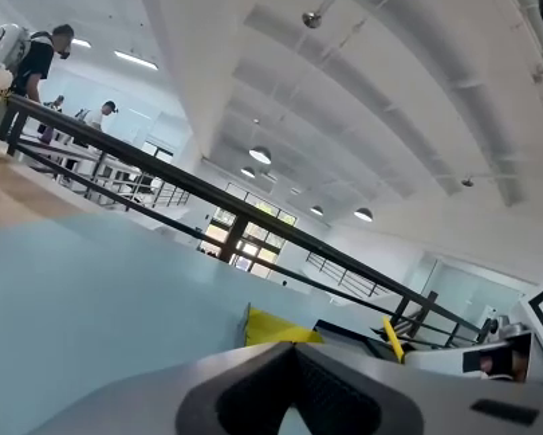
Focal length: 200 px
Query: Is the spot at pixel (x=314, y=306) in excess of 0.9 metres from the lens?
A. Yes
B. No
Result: B
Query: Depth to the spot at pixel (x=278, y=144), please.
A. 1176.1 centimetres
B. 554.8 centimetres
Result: B
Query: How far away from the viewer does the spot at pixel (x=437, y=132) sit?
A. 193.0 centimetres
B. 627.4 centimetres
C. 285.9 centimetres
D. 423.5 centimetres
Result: C
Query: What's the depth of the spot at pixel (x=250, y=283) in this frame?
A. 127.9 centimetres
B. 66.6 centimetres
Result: B
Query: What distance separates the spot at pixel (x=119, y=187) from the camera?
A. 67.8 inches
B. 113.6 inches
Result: B
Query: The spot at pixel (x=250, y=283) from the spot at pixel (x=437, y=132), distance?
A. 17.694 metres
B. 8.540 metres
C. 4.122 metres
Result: C
